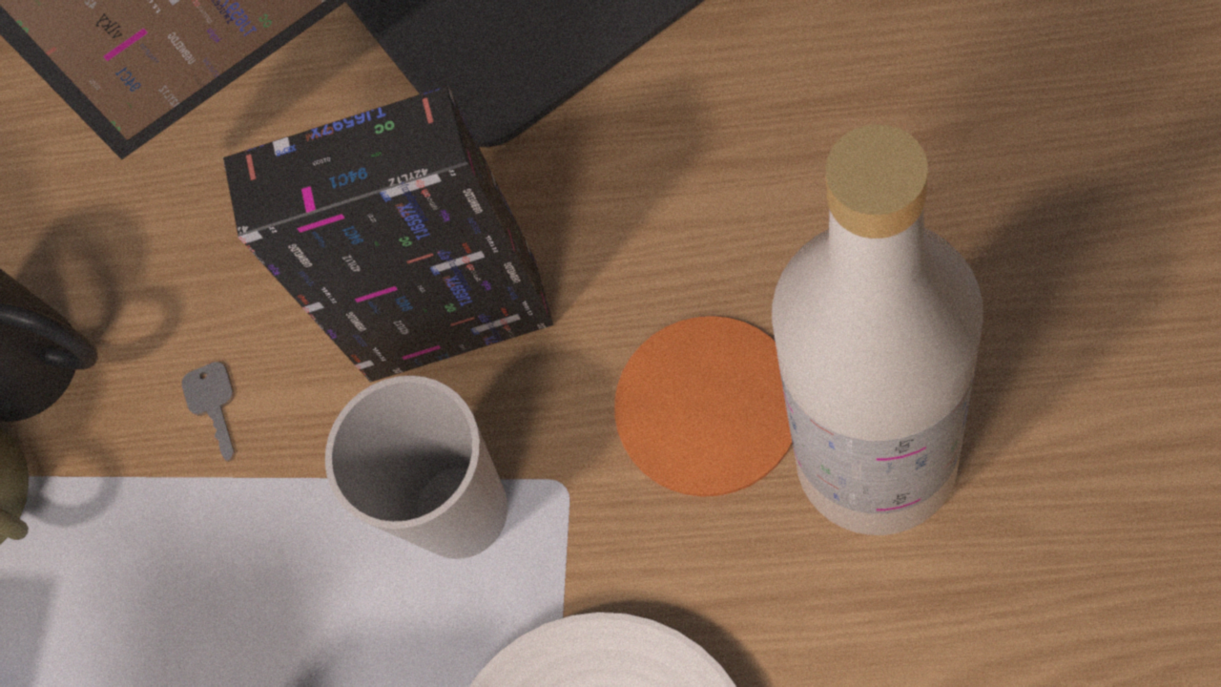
I'd like the distance from the camera to the mug @ column 33, row 355.
0.789 meters
From the camera's viewpoint, is the box @ column 390, row 235 closer in than point column 874, row 218?
no
Range to the cup @ column 417, row 468?
0.754 meters
